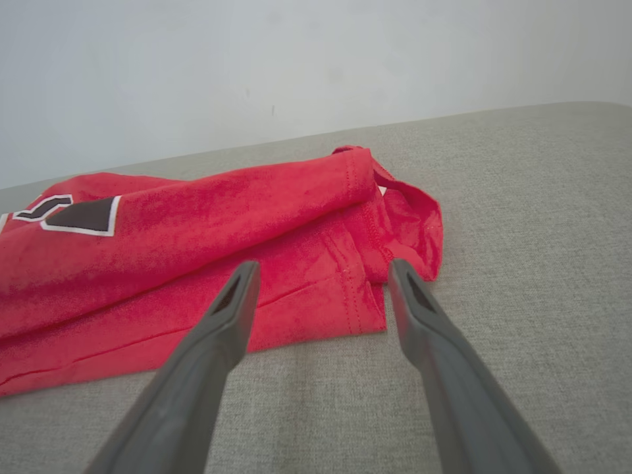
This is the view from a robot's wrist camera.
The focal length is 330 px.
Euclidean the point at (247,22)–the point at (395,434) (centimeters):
57
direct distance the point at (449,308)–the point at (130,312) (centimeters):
18
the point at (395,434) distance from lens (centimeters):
12
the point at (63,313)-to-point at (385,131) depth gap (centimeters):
19
